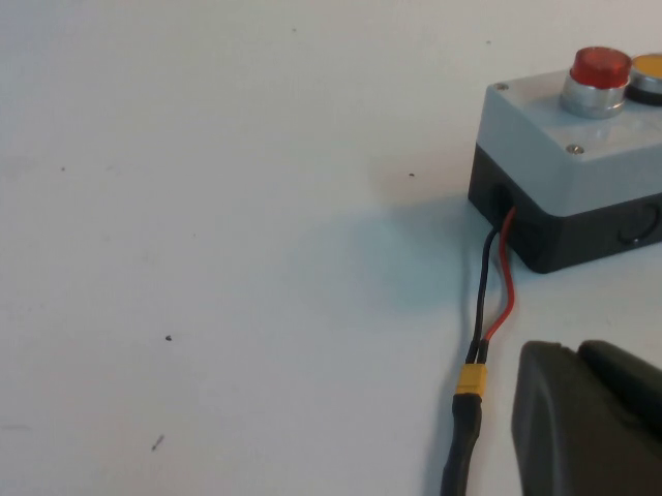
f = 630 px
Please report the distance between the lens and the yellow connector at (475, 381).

Approximately 244 mm

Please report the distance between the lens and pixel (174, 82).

Approximately 470 mm

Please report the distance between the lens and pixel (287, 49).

Approximately 510 mm

